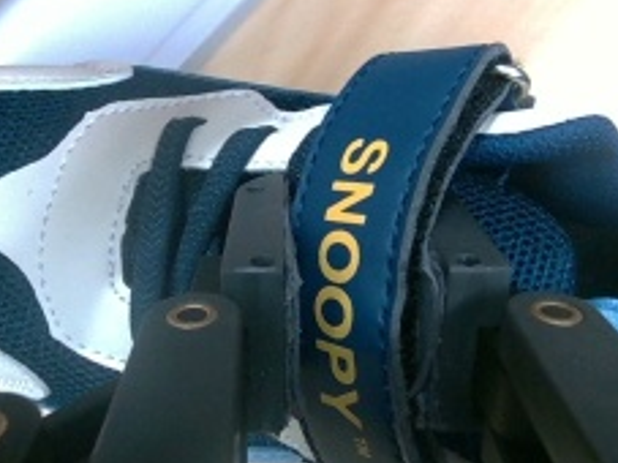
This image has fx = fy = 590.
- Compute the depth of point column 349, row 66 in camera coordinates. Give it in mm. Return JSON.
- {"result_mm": 196}
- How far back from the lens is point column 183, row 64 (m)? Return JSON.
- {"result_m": 0.185}
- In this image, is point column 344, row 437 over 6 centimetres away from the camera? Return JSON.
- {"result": true}
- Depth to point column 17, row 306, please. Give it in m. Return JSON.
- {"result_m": 0.150}
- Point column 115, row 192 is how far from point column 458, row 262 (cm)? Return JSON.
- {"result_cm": 10.0}
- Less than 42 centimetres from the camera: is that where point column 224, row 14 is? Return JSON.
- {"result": true}
